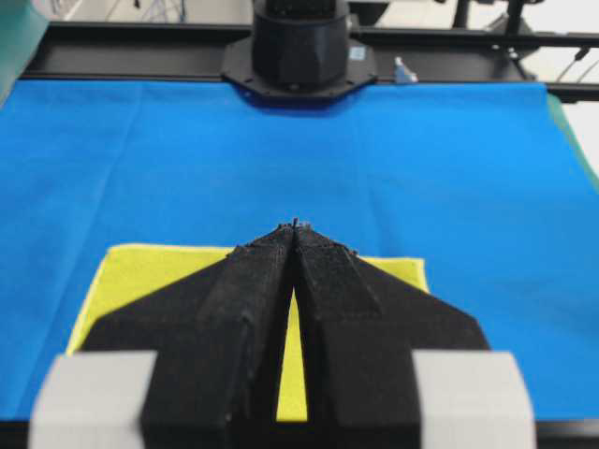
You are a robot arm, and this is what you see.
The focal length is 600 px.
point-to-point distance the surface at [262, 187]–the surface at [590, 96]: 37 centimetres
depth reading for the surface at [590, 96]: 62 centimetres
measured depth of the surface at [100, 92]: 59 centimetres
